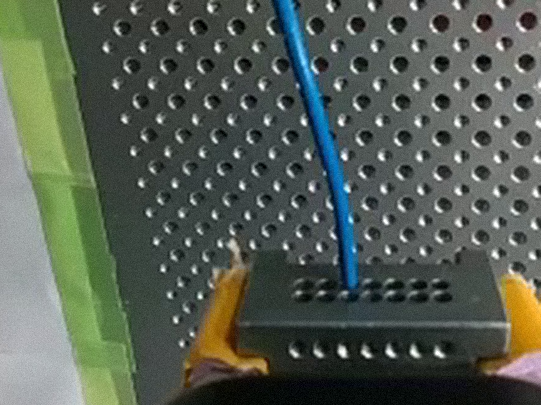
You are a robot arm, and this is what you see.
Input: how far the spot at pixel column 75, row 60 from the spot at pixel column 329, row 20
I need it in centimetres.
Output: 14.0 cm
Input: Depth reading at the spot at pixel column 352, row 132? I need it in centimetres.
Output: 38.5 cm
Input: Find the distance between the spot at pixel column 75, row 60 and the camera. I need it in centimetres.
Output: 40.7 cm
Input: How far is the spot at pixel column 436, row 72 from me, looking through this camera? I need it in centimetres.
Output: 35.6 cm
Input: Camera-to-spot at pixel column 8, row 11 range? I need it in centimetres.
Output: 40.2 cm
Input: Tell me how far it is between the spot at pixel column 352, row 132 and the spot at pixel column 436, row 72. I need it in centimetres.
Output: 5.5 cm
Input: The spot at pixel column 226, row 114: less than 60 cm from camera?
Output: Yep
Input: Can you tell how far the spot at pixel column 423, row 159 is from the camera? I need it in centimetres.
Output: 38.5 cm
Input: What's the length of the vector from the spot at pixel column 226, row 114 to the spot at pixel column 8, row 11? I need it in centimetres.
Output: 12.2 cm
